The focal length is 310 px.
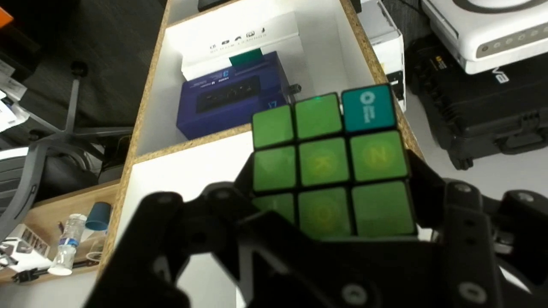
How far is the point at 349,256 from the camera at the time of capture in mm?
86

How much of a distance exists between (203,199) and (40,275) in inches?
74.16

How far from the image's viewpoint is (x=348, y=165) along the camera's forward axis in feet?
0.416

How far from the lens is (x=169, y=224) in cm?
9.9

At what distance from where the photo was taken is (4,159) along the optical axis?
3.616ft

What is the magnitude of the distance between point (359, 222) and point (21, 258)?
1596 mm

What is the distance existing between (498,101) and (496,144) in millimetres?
176

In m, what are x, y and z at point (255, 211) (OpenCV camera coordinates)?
(-0.007, 0.019, 0.104)

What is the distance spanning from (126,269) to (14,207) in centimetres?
123.2

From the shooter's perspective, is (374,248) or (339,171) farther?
(339,171)

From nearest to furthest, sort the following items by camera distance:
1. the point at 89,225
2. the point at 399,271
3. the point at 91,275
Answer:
the point at 399,271 → the point at 89,225 → the point at 91,275

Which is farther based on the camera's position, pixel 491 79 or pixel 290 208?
pixel 491 79

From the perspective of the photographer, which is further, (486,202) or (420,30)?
(420,30)

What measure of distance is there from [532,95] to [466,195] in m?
1.301

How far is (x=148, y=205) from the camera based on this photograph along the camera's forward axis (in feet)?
0.360

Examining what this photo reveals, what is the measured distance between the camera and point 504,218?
0.369 feet

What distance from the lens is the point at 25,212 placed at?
103.0cm

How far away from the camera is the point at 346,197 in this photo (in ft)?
0.400

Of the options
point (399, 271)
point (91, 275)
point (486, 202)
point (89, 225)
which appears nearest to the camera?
point (399, 271)

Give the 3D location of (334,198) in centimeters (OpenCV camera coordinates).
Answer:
(2.3, 1.7, 12.3)

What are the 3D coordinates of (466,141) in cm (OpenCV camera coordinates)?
(71.2, -5.3, 117.6)

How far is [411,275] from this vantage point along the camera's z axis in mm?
81

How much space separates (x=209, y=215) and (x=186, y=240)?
0.45 inches
